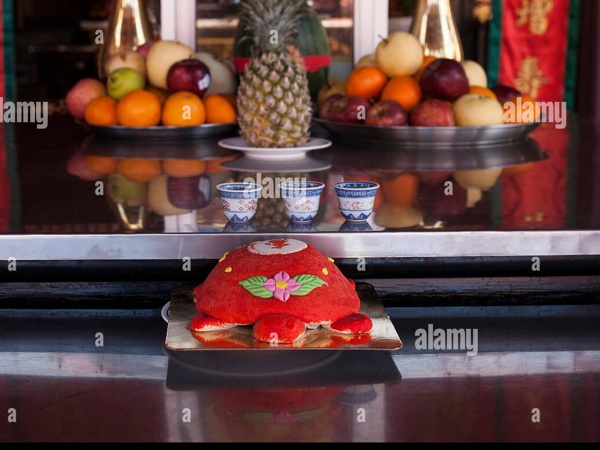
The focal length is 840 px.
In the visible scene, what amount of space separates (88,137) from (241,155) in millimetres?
576

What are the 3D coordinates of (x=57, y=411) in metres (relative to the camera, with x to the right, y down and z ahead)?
(-0.31, 0.24, 1.08)

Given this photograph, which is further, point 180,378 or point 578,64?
point 578,64

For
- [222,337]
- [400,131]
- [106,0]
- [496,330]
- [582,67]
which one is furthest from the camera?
[106,0]

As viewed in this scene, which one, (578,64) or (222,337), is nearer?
(222,337)

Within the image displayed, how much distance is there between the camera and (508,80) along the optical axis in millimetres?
4201

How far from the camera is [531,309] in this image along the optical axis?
1.39 meters

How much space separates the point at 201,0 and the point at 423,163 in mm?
1495

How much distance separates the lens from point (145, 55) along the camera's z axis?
8.37 feet

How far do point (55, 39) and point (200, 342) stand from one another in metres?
6.41

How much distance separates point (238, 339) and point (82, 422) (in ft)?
0.75

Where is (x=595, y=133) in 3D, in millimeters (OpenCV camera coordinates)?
(827, -256, 2373)

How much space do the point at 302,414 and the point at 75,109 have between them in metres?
1.63

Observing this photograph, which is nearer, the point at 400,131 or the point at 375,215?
the point at 375,215

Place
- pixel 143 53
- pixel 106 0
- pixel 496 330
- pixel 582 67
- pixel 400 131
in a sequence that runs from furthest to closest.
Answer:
pixel 106 0
pixel 582 67
pixel 143 53
pixel 400 131
pixel 496 330

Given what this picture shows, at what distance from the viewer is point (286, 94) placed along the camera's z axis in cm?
186

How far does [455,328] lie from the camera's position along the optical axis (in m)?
1.33

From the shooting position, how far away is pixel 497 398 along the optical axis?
113cm

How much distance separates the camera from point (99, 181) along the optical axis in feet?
5.39

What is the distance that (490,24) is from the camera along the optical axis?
4212mm

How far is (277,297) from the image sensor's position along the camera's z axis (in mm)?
1128

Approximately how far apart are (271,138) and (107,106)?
60 centimetres

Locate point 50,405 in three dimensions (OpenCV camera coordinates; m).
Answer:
(-0.33, 0.24, 1.09)
